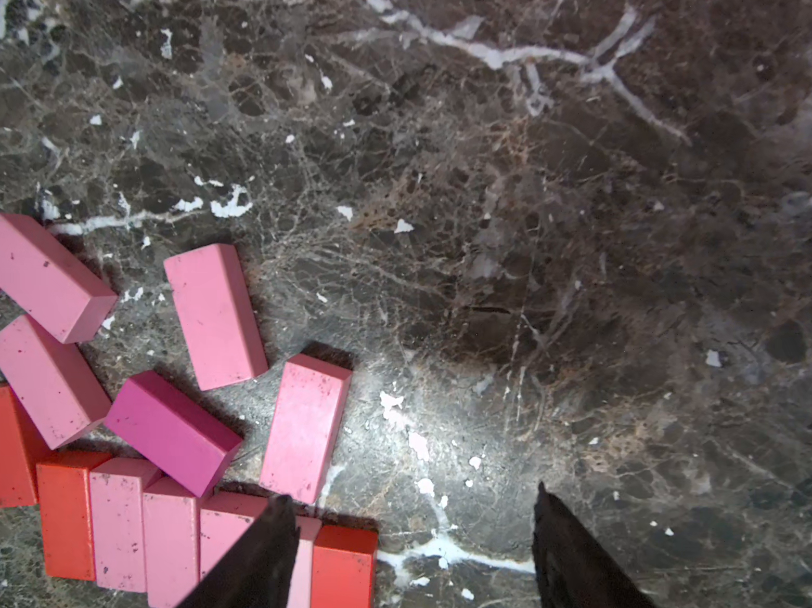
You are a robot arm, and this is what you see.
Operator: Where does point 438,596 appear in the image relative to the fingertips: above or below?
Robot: below
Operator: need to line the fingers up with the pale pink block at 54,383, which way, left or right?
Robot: left
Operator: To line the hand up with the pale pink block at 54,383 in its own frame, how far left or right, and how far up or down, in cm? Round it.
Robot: 18 centimeters left; 2 centimeters down
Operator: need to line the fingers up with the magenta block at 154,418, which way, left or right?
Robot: left
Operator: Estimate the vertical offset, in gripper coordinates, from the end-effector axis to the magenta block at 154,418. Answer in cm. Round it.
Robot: 3 centimeters down
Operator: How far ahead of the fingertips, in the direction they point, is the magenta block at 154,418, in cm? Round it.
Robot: 7 centimeters
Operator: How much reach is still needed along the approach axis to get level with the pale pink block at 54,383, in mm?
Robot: 77 millimeters
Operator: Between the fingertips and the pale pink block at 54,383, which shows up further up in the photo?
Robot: the pale pink block at 54,383
